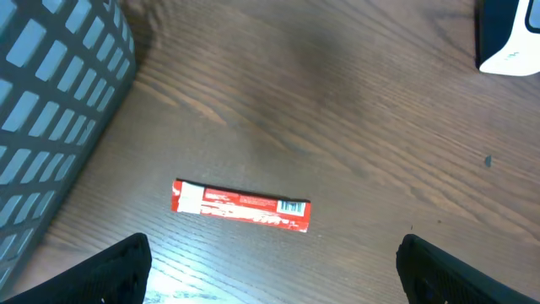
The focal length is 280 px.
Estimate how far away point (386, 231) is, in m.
0.333
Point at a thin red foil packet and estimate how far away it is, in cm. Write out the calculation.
Position in the image: (242, 205)
Edge pixels: (172, 194), (310, 216)
Size in pixels = √((310 - 172)² + (216 - 194)²) = 140 px
Real size ≈ 16.0 cm
Depth = focal length × real size / size in pixels = 280 × 16.0 / 140 = 32.0 cm
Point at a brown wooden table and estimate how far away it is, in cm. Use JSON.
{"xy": [354, 110], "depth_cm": 35.0}
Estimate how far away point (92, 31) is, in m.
0.206
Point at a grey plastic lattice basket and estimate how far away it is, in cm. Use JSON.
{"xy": [51, 100], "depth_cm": 19.8}
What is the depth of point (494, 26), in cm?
35.1
